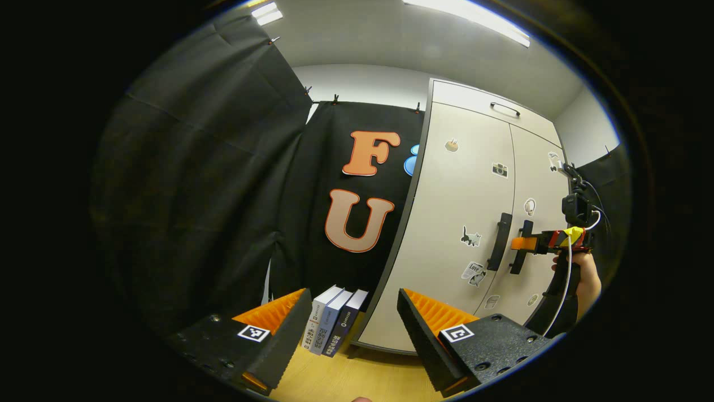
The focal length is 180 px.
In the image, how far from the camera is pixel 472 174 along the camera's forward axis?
0.37m

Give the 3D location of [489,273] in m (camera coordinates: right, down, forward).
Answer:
(0.314, 0.194, 0.311)

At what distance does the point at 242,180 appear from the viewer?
0.62 metres

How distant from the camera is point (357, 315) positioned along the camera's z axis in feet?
1.32

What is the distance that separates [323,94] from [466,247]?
1.45 m

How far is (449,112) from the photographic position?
41.9 centimetres

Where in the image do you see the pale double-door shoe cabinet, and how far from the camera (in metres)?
(448, 211), 0.372 metres

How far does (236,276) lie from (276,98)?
978mm

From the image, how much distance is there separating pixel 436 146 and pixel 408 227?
0.24 metres

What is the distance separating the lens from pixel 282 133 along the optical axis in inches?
31.19

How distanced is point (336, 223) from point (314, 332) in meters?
0.60

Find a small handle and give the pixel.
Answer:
(505, 108)

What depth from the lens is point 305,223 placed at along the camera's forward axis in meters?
0.93

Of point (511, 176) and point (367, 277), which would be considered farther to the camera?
point (367, 277)

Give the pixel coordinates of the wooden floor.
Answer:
(358, 381)

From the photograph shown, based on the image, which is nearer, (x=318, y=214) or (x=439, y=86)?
(x=439, y=86)

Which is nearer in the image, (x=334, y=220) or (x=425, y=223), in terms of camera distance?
(x=425, y=223)

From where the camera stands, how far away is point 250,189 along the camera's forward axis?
2.251ft

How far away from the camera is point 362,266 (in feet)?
2.81

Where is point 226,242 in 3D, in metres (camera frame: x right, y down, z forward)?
(-0.557, 0.198, 0.605)
